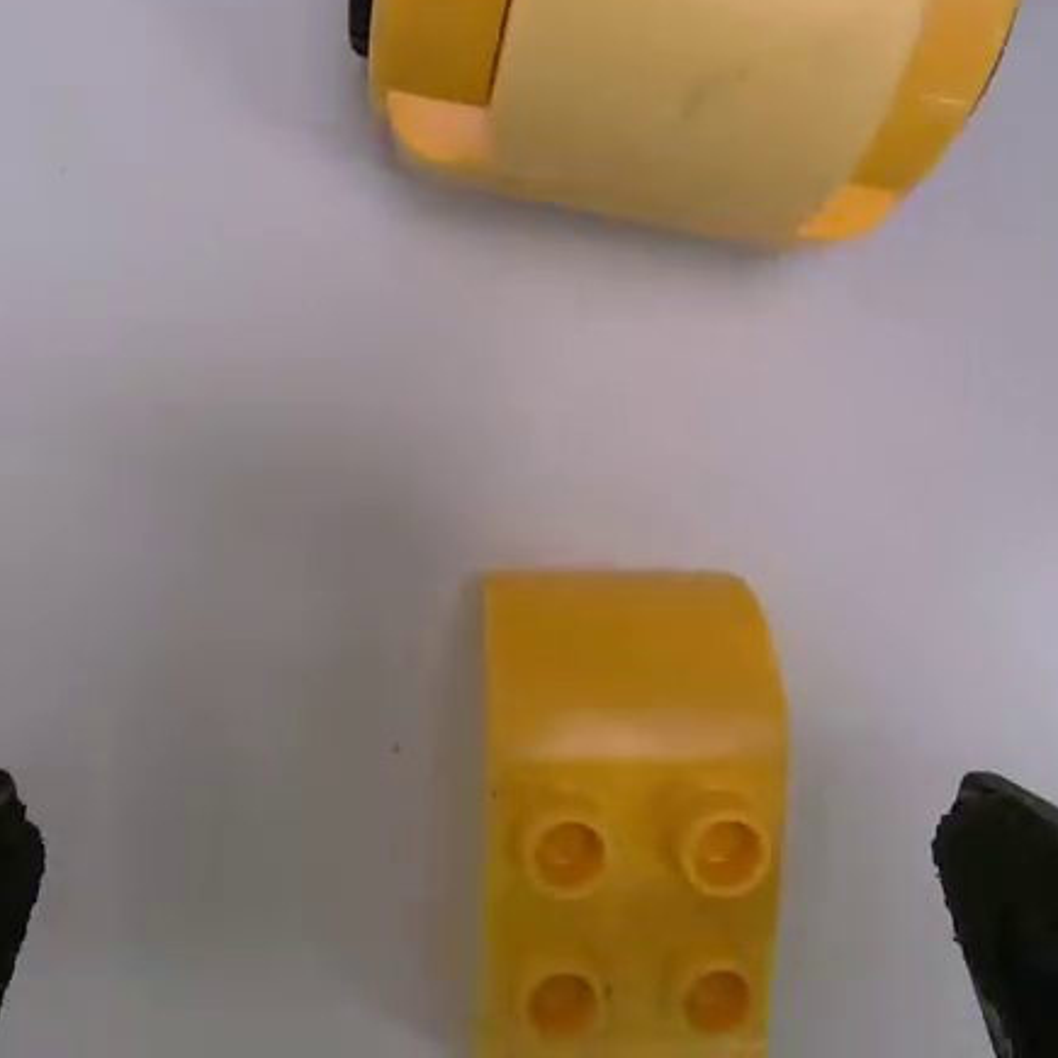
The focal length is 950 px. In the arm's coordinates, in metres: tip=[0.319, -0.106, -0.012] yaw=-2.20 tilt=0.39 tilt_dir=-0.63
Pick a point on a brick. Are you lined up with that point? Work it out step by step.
Brick: pixel (636, 730)
Spot straight below the gripper: (483, 828)
Gap right in the image ≈ 0.016 m
Gap up in the image ≈ 0.009 m
Image right, in the arm's axes = (cos(yaw), sin(yaw)) = (cos(-2.20), sin(-2.20)) = (-0.589, -0.808)
Image up, in the arm's axes = (-sin(yaw), cos(yaw)) = (0.808, -0.589)
Move = gap right · image right + gap up · image up = 0.016 · (-0.589, -0.808) + 0.009 · (0.808, -0.589) = (-0.002, -0.018) m
Goal = tip + move = (0.319, -0.106) + (-0.002, -0.018) = (0.317, -0.124) m
Distance to move = √((-0.002)² + (-0.018)²) = 0.018 m
Lined up (within 0.02 m)? 0.018 < 0.02, so yes
